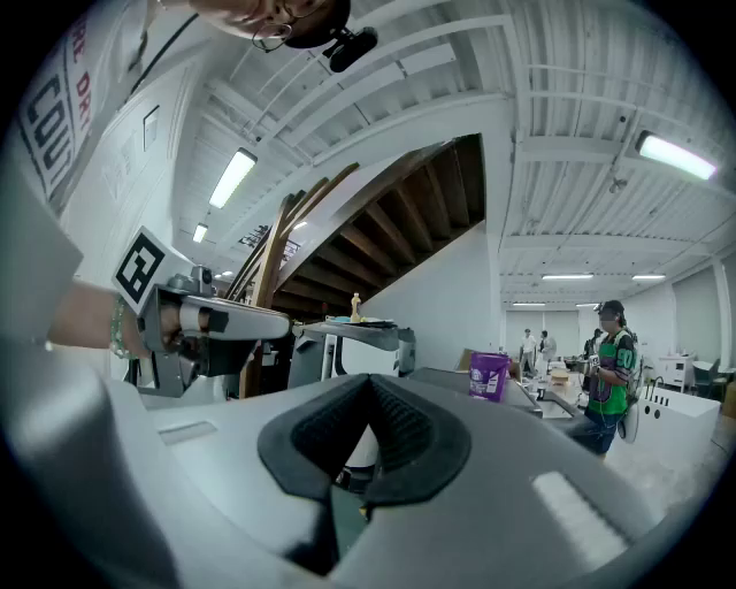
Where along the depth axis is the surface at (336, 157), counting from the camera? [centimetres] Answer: Depth: 121.8 cm.
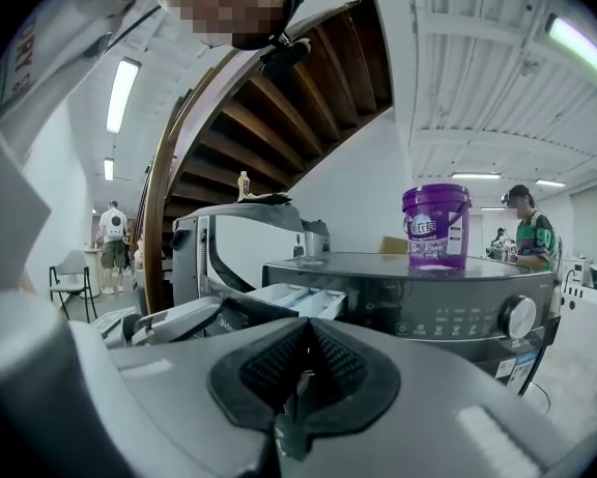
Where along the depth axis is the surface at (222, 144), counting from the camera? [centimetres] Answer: Depth: 109.5 cm.
